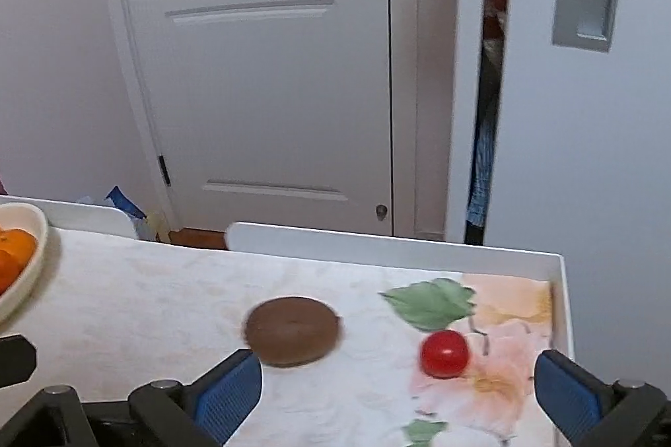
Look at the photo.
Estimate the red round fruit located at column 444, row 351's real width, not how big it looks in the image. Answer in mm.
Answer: It's about 32 millimetres across.
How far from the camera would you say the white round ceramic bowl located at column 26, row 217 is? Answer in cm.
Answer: Estimated at 43 centimetres.
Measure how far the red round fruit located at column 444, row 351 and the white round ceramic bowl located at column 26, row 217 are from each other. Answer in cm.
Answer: Roughly 46 centimetres in a straight line.
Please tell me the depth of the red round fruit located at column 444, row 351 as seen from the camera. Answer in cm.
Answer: Somewhere near 31 centimetres.
